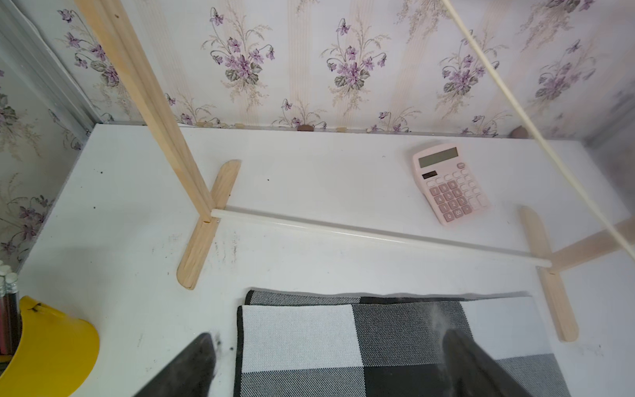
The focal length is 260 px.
Which would the camera see as farther away: the yellow pencil cup at pixel 43,360 or the pink calculator at pixel 450,184?
=> pink calculator
The point at 361,295 — depth, in centimetres? Leave out the unit.
=> 41.4
Which sits further from the lens, the point at 146,217 or the point at 271,102?
=> point at 271,102
how far is it the yellow pencil cup at pixel 43,360 to the pink calculator at pixel 450,184
Report lengths in centimetres. Leave out the unit.
=> 61.2
What distance is the point at 478,166 from the camera at, in centimetres? Leave out the unit.
=> 56.0
The point at 603,318 is how far from the camera, in centimetres? Leave out the unit.
=> 41.3
